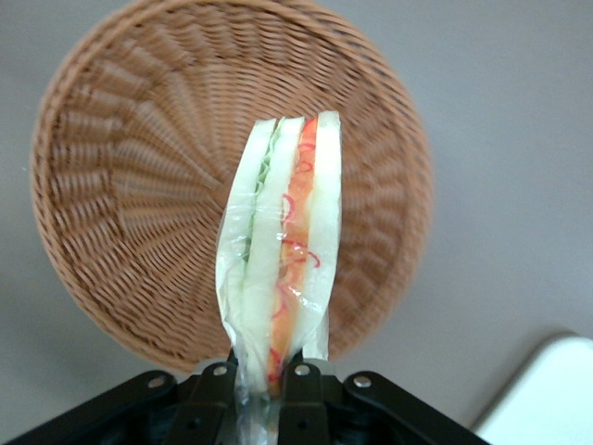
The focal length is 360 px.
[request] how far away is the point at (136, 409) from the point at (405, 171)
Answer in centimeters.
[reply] Around 21.6cm
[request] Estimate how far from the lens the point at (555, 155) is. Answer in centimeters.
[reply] Around 30.0cm
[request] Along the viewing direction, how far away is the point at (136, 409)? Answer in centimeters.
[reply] Around 9.8cm
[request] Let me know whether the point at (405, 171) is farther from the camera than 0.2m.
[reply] Yes
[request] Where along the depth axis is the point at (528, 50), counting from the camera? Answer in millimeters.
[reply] Around 284mm
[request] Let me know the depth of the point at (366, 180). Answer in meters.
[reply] Around 0.293m
